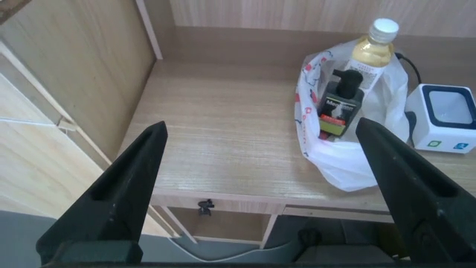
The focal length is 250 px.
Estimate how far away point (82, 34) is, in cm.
37.4
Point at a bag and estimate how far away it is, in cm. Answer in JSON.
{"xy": [338, 156], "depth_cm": 36.8}
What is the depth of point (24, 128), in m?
0.37
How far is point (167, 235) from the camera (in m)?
0.98
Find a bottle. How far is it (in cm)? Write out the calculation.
Position in the image: (341, 100)
Opposite edges: (323, 94), (358, 109)
Apparent span = √((358 − 323)² + (109 − 94)²) = 38 px
Actual span ≈ 6.3 cm
Depth = focal length × actual span / apparent span = 250 × 6.3 / 38 = 41.4 cm
